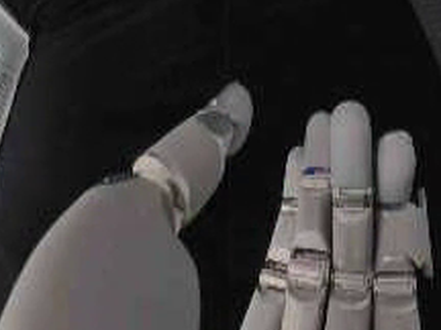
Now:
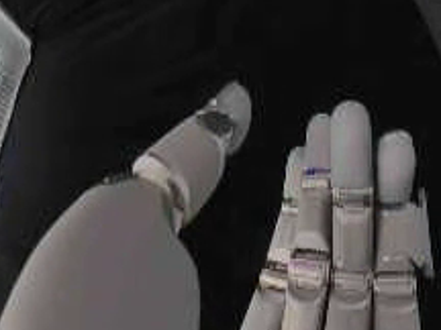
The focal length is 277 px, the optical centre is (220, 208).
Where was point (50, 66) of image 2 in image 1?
[48, 61]
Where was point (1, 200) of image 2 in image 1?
[0, 195]
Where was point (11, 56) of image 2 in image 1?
[9, 51]
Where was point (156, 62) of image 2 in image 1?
[154, 55]
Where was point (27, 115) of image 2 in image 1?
[26, 110]
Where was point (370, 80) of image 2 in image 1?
[368, 77]
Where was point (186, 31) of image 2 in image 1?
[184, 25]
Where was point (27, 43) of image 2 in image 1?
[26, 39]
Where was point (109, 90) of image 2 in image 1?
[108, 84]
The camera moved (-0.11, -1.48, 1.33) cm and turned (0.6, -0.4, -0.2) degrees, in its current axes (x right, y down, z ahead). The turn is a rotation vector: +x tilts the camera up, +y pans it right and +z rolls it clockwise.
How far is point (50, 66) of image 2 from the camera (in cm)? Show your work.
Match in image 1: (48, 61)
Lens distortion: too large to triangulate
Estimated depth: about 118.0 cm
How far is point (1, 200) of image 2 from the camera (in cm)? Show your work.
Match in image 1: (0, 195)
Lens distortion: too large to triangulate
Estimated depth: about 112.3 cm
